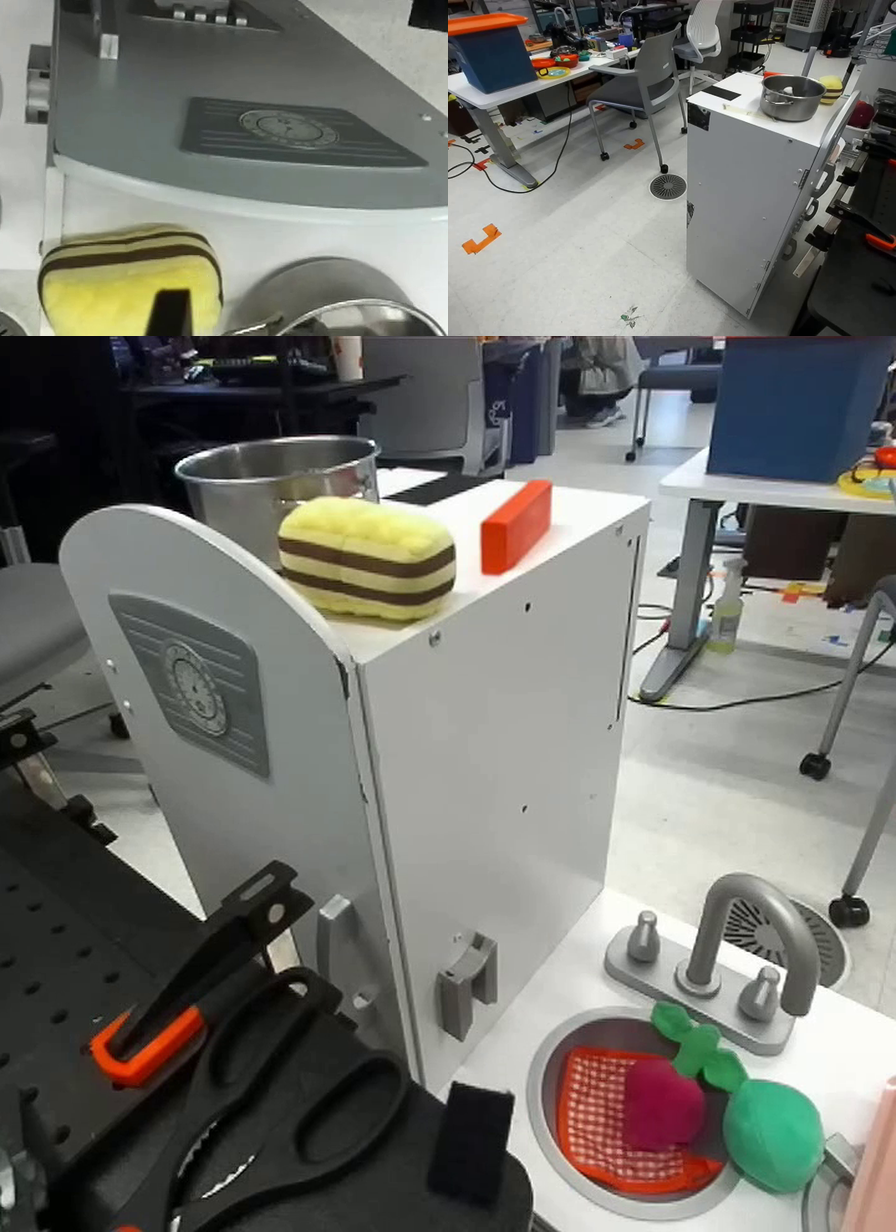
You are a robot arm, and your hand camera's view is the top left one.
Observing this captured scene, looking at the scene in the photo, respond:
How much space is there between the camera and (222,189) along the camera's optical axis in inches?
13.36

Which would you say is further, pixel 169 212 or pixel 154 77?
pixel 154 77

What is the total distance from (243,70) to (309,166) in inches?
6.54

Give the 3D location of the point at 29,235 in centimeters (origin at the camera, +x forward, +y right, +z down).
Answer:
(78.7, -20.1, 7.2)

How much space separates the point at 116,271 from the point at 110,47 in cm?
20.5

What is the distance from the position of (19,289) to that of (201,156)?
1034 mm

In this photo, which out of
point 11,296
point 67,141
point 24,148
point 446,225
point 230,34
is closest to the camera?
point 67,141

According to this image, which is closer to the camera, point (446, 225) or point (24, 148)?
point (446, 225)

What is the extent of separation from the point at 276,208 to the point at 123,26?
0.984ft

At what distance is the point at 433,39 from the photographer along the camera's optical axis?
124.8 centimetres

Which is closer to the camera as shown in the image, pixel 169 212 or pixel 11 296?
pixel 169 212

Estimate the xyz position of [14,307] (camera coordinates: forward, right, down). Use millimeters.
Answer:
(1331, -368, 248)

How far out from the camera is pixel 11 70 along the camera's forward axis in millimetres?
720

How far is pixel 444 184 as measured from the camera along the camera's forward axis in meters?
0.383

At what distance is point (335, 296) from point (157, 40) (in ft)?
0.891

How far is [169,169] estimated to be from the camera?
0.350 meters

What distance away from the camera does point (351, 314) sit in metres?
0.390

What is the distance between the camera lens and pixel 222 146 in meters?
0.384

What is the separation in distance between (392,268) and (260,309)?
3.27 inches

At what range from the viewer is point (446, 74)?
4.182 feet

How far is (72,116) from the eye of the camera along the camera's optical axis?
39.6 cm

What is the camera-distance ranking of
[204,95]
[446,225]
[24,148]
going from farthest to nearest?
[24,148] > [204,95] > [446,225]

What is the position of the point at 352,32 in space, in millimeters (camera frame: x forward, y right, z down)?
(1207, 204, -214)
